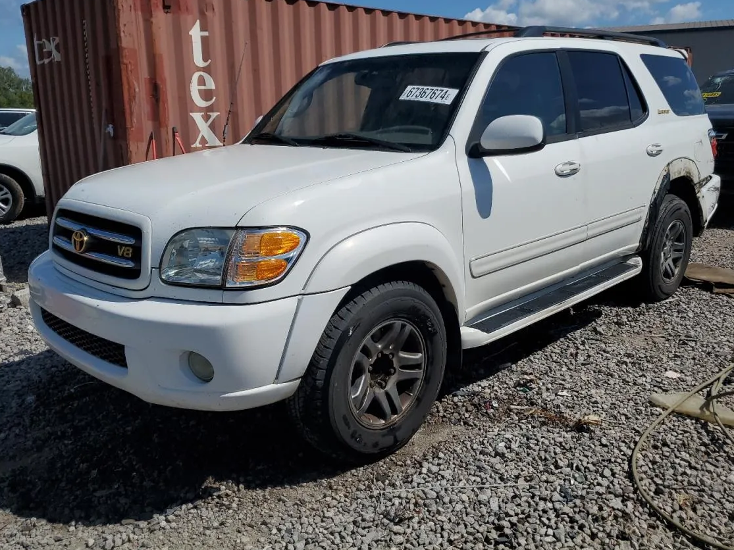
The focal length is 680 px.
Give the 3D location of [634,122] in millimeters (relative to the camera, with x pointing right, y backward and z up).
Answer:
(1800, -4535, 1026)

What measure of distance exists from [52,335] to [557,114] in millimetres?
2929

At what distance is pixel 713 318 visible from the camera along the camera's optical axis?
191 inches

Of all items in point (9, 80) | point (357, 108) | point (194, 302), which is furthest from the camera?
point (9, 80)

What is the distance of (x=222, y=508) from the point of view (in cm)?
281

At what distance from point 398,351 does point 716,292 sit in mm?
3590

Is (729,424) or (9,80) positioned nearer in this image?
(729,424)

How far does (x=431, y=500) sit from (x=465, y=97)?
6.32 feet

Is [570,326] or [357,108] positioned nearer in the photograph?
[357,108]

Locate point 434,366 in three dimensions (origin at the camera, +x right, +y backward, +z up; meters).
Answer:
(0.31, -3.16, -0.43)

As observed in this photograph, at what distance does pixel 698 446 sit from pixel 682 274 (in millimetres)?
2544

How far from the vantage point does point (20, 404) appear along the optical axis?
374 centimetres

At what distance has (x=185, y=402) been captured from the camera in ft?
8.58

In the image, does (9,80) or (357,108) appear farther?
(9,80)

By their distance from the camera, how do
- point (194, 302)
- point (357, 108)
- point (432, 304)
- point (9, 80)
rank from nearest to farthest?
point (194, 302) → point (432, 304) → point (357, 108) → point (9, 80)

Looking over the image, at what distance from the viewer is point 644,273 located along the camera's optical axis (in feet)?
16.2

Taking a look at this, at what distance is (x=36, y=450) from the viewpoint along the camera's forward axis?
329 cm

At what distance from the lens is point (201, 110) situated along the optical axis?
6.30 metres

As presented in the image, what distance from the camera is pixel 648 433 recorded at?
3.20 metres

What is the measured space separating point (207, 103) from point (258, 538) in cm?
467

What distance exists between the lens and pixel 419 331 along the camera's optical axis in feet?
10.0

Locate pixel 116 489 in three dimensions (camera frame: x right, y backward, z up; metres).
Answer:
(-1.07, -2.95, -0.92)

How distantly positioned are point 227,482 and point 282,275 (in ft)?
3.40
